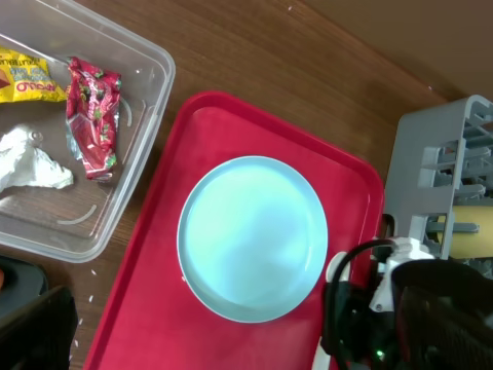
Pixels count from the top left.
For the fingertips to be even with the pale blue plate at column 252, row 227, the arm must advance 0.261 meters.
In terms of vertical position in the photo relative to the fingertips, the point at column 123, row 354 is further down.
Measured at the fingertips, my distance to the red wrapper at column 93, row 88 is 0.303 meters.
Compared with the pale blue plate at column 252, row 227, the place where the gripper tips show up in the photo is lower.
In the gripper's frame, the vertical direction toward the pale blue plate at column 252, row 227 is down.
